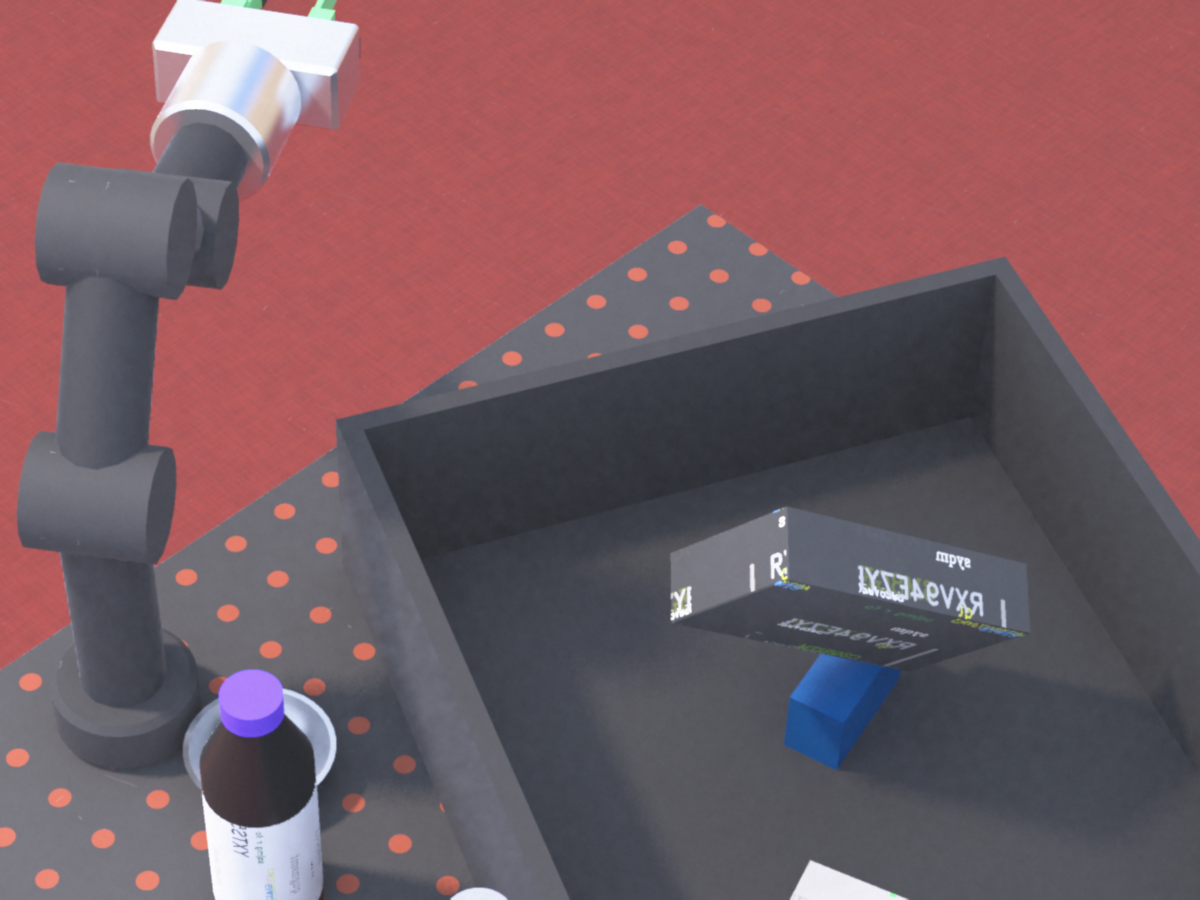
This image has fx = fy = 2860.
Could you estimate how far the box at (848, 591) is from the camera? In feet, please. Answer in a sentence.
Along the camera's viewing axis, the box at (848, 591) is 4.6 ft out.
Is the block at (835, 707) in excess of 3.8 ft from the lens? Return a boolean.
true
How much distance lies between the box at (848, 591) and point (548, 267), point to point? In feet, please. Answer in a sentence.
Measured point to point, the box at (848, 591) and point (548, 267) are 5.9 ft apart.
camera to the bottle at (260, 797) distance pls
In feet, please. Answer in a sentence.
From where the picture was taken, the bottle at (260, 797) is about 4.5 ft away.
Estimate the distance from the camera to point (548, 267). In feet, please. Answer in a sentence.
Looking through the camera, point (548, 267) is about 10.4 ft away.
Measure how far point (732, 566) and point (952, 577) are from each other. In feet, please. Answer in a sentence.
The distance of point (732, 566) from point (952, 577) is about 0.4 ft.
I'd like the distance from the camera to point (952, 577). In feet, please. Answer in a sentence.
In this image, the depth of point (952, 577) is roughly 4.7 ft.
